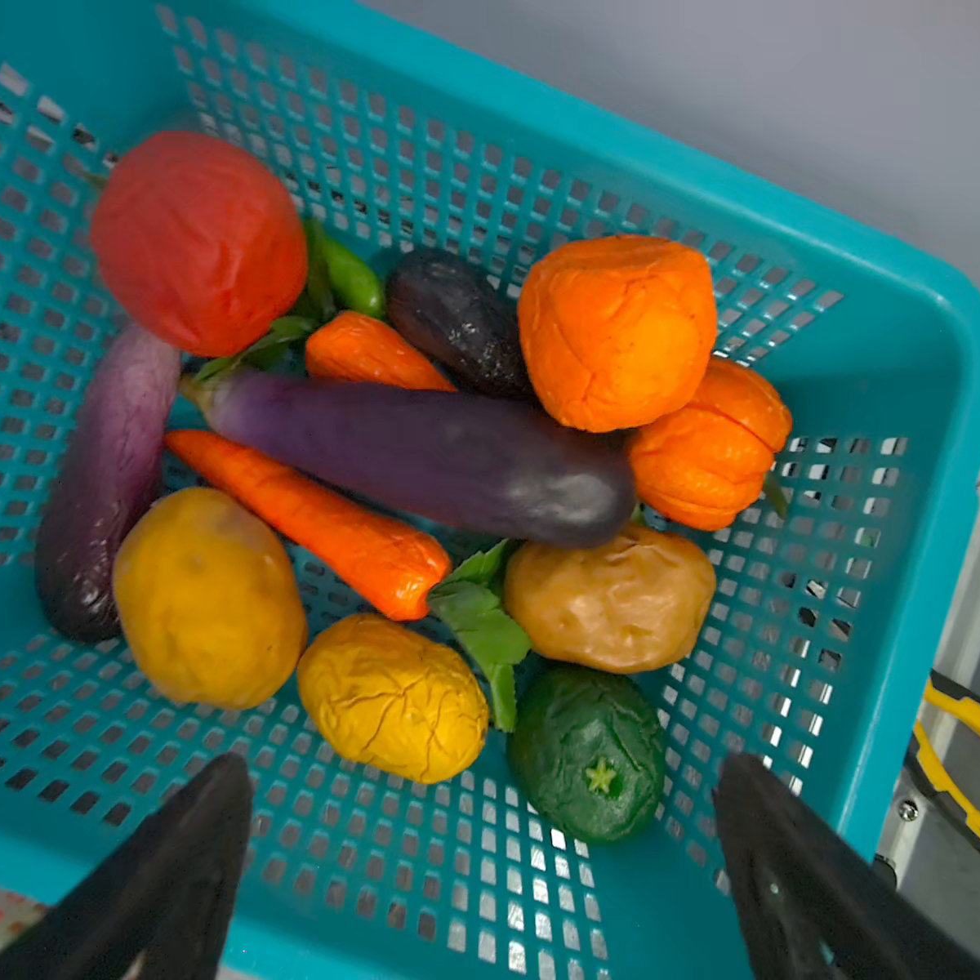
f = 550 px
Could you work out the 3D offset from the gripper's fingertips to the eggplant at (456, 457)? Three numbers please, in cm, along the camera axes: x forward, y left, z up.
(10.8, 0.9, 5.6)
